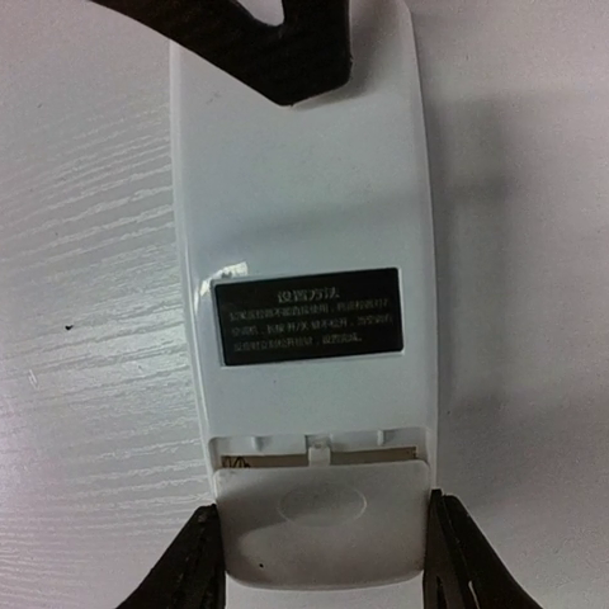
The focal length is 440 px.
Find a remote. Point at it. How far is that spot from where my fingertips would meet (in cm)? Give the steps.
Where the fingertips would meet: pixel (319, 527), depth ≈ 9.3 cm
Remote: pixel (307, 190), depth ≈ 8.4 cm
Forward = object depth - fingertip depth = 8.4 - 9.3 = -0.9 cm
Right of the fingertips ≈ -0.2 cm
Down from the fingertips ≈ -7.5 cm
Distance = √(forward² + right² + down²) = √((-0.9)² + (-0.2)² + (-7.5)²) = 7.6 cm
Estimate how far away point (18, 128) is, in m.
0.104
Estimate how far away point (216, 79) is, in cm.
8.2
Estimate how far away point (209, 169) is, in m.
0.084
